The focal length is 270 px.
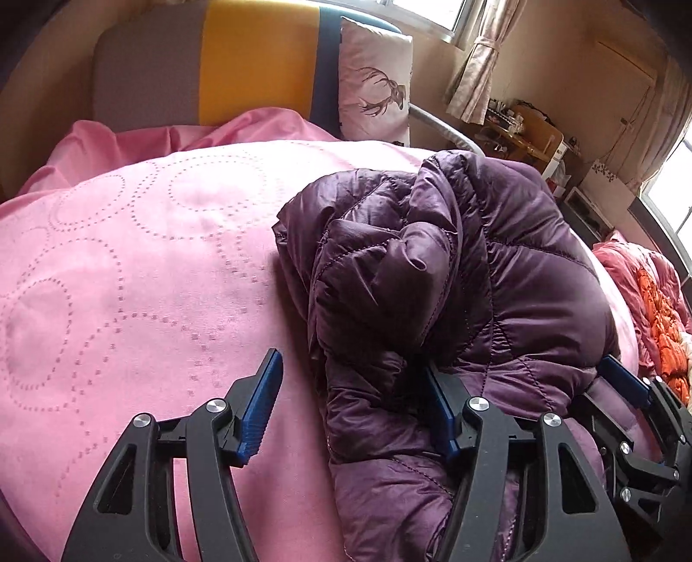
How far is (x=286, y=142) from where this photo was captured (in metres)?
0.314

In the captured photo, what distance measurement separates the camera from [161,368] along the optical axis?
11.8 centimetres

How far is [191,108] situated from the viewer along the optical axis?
582 mm

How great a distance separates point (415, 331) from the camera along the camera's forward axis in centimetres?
10.2

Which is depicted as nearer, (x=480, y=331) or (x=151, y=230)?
(x=480, y=331)

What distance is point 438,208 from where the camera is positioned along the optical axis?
11.7 centimetres

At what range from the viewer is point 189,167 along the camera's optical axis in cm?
23.9

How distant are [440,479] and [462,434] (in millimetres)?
32

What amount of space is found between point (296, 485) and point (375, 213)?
0.137 meters

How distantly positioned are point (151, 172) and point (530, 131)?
229.1 cm

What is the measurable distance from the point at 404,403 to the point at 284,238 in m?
0.121

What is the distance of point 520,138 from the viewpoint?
4.316ft

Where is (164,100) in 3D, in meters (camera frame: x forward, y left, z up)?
(0.513, 0.549, 0.573)

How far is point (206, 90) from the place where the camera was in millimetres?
566

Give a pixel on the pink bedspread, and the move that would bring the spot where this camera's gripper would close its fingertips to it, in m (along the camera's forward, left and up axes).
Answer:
(129, 259), offset (0.022, 0.164, 0.057)

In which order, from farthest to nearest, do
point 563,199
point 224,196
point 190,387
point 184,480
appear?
point 563,199, point 224,196, point 190,387, point 184,480

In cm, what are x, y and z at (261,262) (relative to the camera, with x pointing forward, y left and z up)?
(18.2, 5.9, 1.9)

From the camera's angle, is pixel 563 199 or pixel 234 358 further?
pixel 563 199
